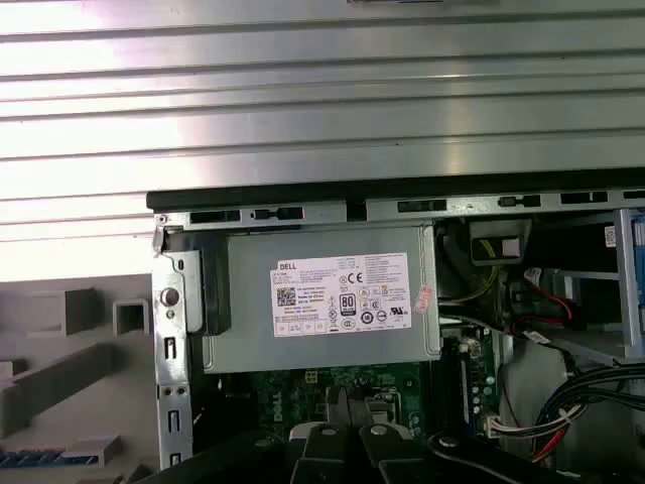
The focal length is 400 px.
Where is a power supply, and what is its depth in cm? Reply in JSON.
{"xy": [323, 296], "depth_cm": 22.4}
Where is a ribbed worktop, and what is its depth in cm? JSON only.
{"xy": [302, 92], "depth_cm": 38.5}
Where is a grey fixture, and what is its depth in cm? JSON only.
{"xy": [70, 372], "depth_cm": 30.7}
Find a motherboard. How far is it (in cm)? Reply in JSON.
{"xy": [302, 387], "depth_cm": 36.2}
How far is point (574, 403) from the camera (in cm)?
31.1
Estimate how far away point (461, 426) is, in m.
0.355
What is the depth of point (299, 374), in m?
0.362
